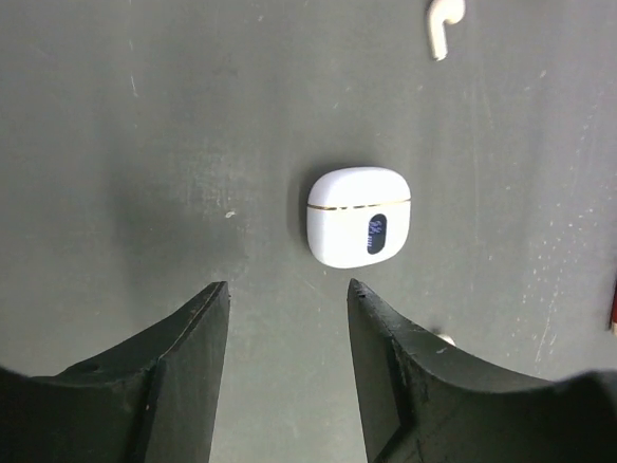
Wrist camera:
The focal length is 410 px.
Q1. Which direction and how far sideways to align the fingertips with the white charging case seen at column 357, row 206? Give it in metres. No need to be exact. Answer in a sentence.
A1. It comes to 0.03 m right.

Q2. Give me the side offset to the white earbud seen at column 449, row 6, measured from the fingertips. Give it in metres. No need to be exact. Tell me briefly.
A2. Close to 0.08 m right.

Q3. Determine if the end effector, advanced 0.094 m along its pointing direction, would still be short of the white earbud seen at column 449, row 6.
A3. Yes

